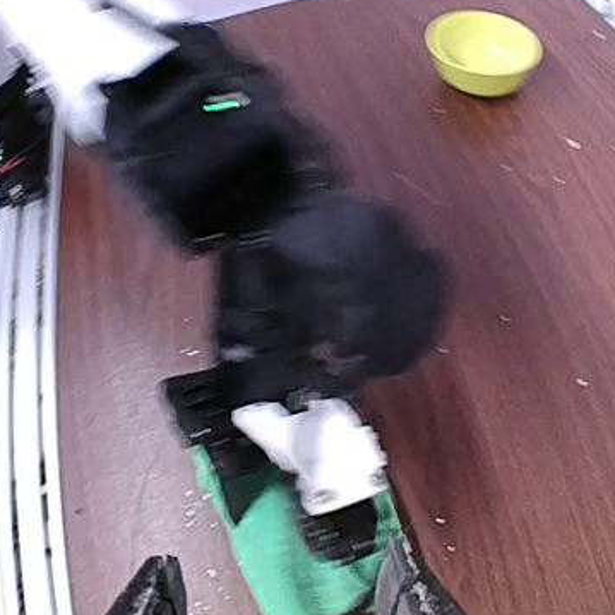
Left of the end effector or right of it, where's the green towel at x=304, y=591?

right

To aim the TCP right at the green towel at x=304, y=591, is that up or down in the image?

down

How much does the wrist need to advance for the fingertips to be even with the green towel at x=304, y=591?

about 14.0 centimeters

